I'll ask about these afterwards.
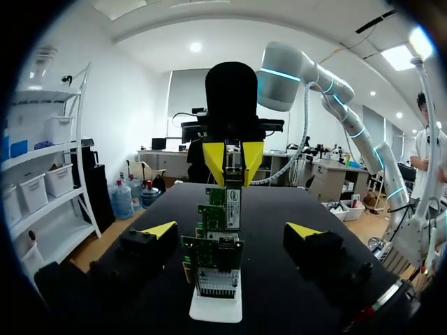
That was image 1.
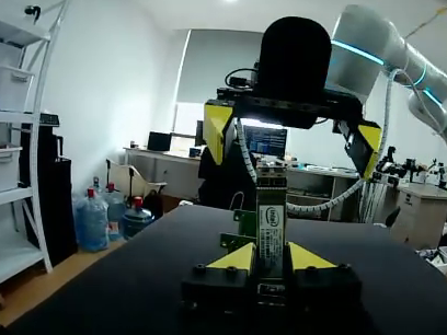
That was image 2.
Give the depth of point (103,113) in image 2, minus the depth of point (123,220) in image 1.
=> 88.5 centimeters
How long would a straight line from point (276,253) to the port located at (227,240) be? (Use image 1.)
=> 23.2 centimeters
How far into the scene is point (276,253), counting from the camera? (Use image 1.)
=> 29.3 centimeters
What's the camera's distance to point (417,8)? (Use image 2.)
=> 117.1 centimeters
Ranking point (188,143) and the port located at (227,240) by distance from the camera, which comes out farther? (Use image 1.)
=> point (188,143)
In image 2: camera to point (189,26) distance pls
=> 303.2 centimeters
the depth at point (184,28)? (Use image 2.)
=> 306.4 centimeters
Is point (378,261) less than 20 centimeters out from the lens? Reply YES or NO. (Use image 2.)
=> NO
